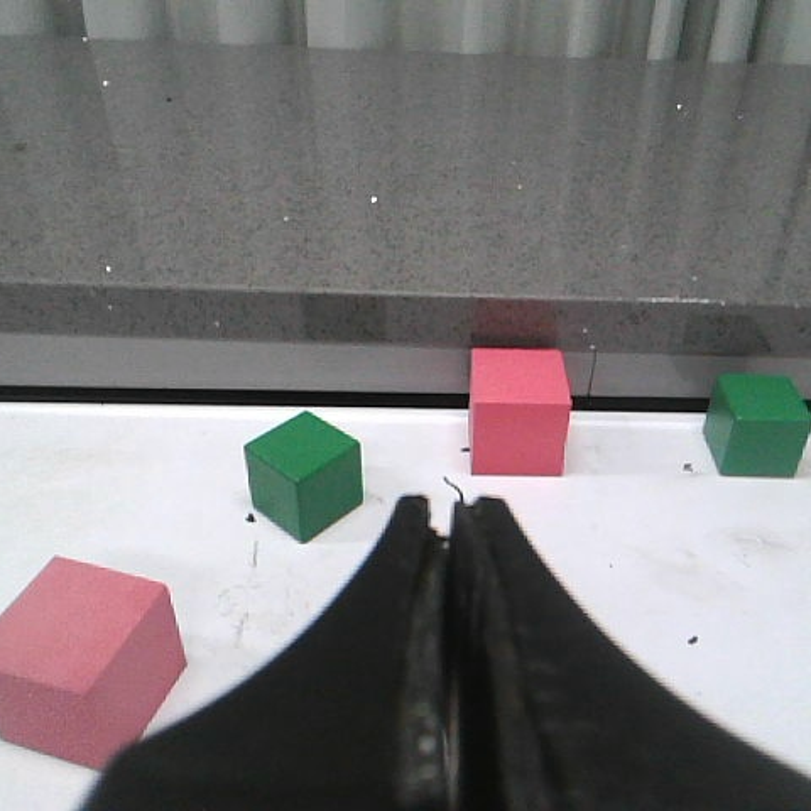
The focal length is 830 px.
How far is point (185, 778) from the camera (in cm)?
5.5
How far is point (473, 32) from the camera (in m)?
1.04
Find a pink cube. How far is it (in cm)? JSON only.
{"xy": [78, 663], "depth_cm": 34.3}
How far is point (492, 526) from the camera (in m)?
0.11
